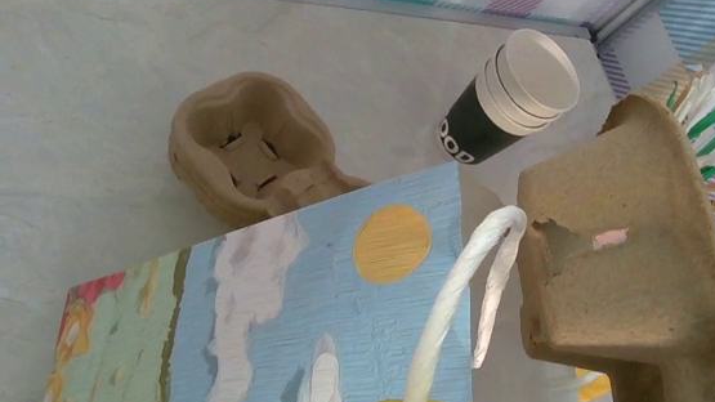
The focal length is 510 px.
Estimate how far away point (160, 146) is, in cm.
41.8
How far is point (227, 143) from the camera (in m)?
0.40
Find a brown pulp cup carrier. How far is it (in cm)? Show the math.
Pixel: (250, 146)
Endpoints: (197, 197), (316, 113)
Span in the image = √((316 − 197)² + (197 − 113)²) = 146 px
True span ≈ 11.2 cm
Depth = focal length × true span ÷ span in the image = 510 × 11.2 ÷ 146 = 39.1 cm
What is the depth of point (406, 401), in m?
0.08
